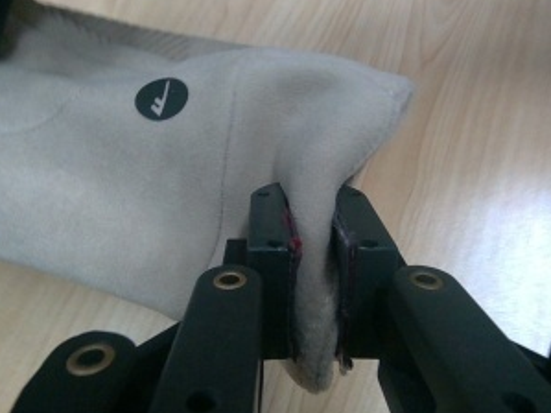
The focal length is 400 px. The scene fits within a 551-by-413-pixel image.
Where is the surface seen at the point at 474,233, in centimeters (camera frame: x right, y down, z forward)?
(8.7, 1.2, 17.6)

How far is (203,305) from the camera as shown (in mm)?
64

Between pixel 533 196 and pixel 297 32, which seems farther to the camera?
pixel 297 32

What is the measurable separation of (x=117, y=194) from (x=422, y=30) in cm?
18.6

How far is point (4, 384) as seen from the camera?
19.1 centimetres

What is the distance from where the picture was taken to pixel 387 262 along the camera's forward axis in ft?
0.248

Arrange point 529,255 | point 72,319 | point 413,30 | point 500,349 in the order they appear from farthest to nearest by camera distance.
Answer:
point 413,30 → point 72,319 → point 529,255 → point 500,349

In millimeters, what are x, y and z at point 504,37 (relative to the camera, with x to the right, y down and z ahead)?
(121, -89, 212)

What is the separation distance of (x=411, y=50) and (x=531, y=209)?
10.4 centimetres

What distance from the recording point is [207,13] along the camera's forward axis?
0.863 feet

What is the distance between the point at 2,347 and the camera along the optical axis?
0.198 meters

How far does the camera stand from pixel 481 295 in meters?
0.166

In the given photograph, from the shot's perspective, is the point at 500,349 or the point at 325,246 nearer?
the point at 500,349

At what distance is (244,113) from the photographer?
141 mm

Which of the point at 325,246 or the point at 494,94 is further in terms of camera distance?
the point at 494,94

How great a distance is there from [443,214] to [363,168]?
1.66 inches

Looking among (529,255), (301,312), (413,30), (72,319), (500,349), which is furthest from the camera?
(413,30)

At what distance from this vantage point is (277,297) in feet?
0.257

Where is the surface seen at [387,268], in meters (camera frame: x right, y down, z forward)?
(0.021, 0.012, 0.076)

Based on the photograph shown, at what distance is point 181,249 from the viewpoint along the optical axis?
5.36 inches

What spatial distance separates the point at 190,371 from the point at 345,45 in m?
0.219

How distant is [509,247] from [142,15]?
0.265 meters

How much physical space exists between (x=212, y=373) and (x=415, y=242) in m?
0.147
